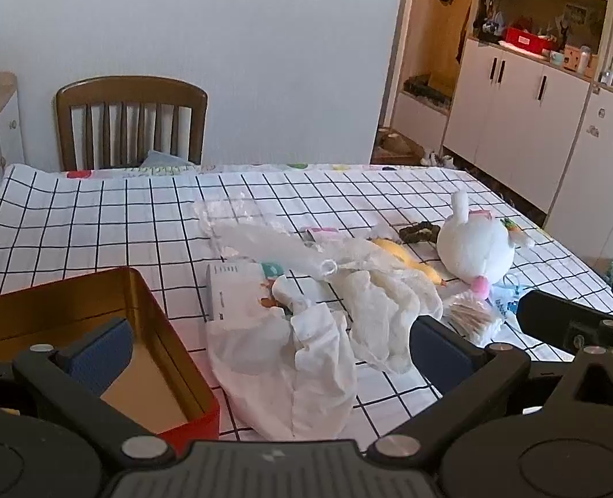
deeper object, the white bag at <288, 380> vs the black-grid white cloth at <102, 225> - The black-grid white cloth
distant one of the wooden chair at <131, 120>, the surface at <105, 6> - The wooden chair at <131, 120>
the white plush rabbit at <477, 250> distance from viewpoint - 20.5 inches
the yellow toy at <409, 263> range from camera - 20.8 inches
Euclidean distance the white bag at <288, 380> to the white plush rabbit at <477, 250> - 11.6 inches
